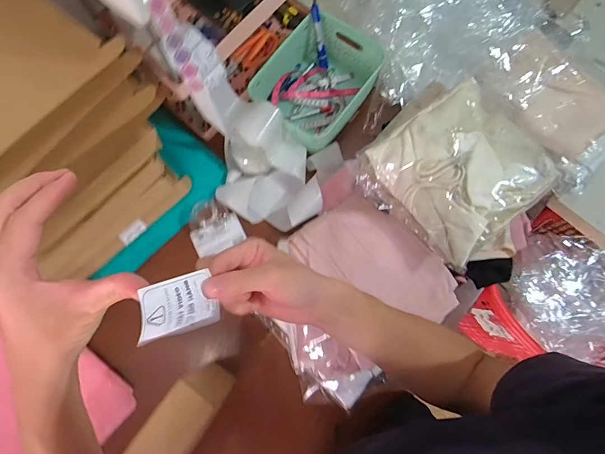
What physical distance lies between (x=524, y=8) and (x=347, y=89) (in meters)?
0.411

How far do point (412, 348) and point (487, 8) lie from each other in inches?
29.51

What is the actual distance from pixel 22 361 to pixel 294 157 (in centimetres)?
58.2

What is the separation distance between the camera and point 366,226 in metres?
0.696

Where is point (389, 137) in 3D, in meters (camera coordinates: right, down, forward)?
(0.146, -0.150, 0.627)

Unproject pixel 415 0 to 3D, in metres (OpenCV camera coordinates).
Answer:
(0.248, -0.498, 0.820)

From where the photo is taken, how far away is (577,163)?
753 mm

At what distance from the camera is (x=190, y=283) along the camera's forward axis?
31.0cm

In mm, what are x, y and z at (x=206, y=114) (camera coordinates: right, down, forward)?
(-164, -193, 640)

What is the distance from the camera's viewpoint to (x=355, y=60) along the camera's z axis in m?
0.829

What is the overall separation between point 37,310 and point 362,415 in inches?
20.22

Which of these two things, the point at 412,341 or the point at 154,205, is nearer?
the point at 412,341

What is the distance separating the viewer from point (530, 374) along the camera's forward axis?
0.342 metres

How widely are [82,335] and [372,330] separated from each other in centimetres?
27.0

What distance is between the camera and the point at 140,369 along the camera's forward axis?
0.710 meters

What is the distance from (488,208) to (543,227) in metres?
0.764

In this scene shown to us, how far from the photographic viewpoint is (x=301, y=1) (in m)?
0.848

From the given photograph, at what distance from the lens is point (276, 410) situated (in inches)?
27.94

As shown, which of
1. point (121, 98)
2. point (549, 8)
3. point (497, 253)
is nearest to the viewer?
point (121, 98)

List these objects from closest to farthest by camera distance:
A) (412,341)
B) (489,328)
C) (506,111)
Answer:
1. (412,341)
2. (506,111)
3. (489,328)

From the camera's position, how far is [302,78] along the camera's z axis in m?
0.846

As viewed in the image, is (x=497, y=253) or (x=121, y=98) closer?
(x=121, y=98)

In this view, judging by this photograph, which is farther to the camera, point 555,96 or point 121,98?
point 555,96
